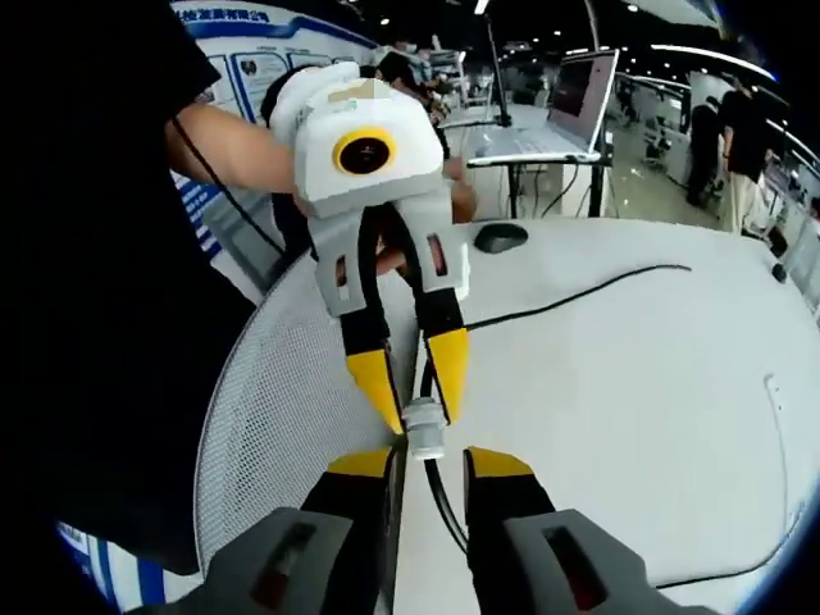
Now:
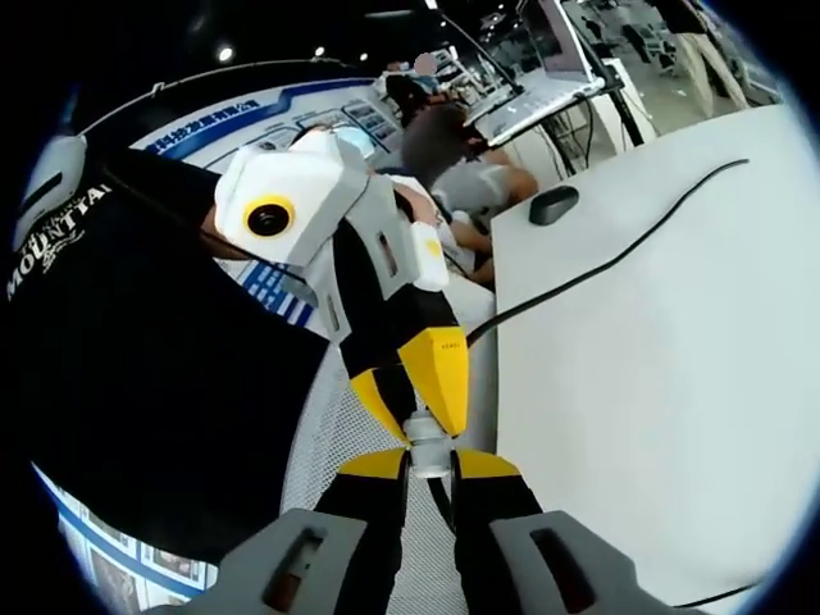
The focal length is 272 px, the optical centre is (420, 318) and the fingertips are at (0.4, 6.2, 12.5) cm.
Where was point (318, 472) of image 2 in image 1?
[236, 448]
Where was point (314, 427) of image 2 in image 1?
[234, 397]
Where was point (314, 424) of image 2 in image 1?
[235, 394]
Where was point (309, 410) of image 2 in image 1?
[229, 377]
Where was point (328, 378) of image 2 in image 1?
[254, 344]
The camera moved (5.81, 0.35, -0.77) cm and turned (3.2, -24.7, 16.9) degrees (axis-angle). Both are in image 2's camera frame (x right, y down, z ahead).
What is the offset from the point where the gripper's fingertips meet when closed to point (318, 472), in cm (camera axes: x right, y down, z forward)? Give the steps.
In image 1: (236, 448)
Lens distortion: too large to triangulate
Depth ≈ 19.8 cm
Right of the camera ≈ -9.0 cm
Down from the camera ≈ 13.5 cm
Offset = (right, down, depth) − fingertips = (-9.0, 13.5, 19.8) − (0.4, 6.2, 12.5) = (-9.4, 7.3, 7.3) cm
Between the fingers? no
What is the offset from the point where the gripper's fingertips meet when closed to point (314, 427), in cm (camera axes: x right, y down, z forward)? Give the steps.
In image 1: (234, 397)
Lens distortion: too large to triangulate
Depth ≈ 22.8 cm
Right of the camera ≈ -10.0 cm
Down from the camera ≈ 10.3 cm
Offset = (right, down, depth) − fingertips = (-10.0, 10.3, 22.8) − (0.4, 6.2, 12.5) = (-10.4, 4.1, 10.3) cm
Between the fingers? no
